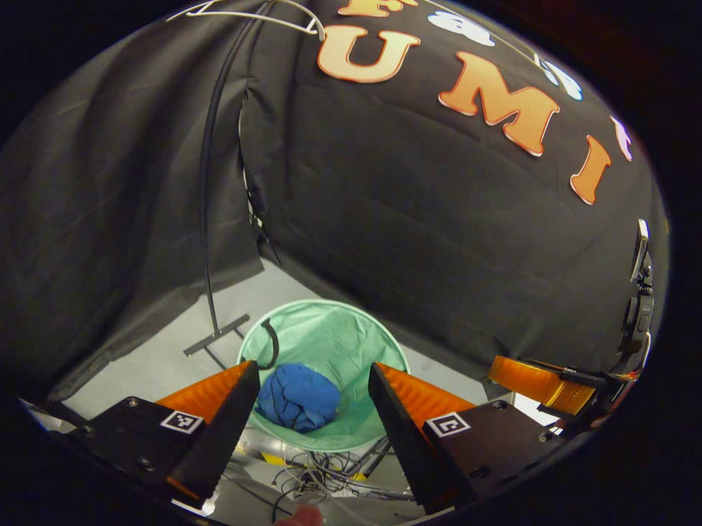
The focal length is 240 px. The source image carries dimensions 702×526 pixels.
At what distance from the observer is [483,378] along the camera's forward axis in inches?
35.42

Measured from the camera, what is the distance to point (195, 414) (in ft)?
0.22

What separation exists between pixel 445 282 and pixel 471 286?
4.05 inches

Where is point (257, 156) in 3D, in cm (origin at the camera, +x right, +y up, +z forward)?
(-35.2, 47.8, 77.3)

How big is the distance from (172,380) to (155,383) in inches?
3.07

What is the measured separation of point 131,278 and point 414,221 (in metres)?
1.01

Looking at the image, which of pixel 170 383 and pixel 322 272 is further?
pixel 322 272

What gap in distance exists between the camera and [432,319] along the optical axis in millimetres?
944

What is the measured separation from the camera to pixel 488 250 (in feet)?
2.28

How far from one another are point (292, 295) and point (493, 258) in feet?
2.77

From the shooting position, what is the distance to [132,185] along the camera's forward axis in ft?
1.30

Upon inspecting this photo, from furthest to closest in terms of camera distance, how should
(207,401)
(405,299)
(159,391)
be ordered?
(405,299) → (159,391) → (207,401)

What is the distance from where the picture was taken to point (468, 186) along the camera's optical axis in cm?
61.3

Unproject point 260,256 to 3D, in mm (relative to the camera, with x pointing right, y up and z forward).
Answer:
(-461, 42, 1134)

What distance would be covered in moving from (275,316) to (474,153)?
0.74 metres

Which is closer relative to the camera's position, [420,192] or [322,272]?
[420,192]

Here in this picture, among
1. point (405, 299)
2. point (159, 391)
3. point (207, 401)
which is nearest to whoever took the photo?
point (207, 401)

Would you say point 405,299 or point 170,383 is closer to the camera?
point 170,383

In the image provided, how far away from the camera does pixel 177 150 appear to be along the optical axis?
48.6cm

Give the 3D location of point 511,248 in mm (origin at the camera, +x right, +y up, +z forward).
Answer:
(550, 58, 657)

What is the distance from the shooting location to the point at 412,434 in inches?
2.87

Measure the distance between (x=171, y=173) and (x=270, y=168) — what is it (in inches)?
15.52

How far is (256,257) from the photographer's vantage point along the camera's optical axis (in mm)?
1064
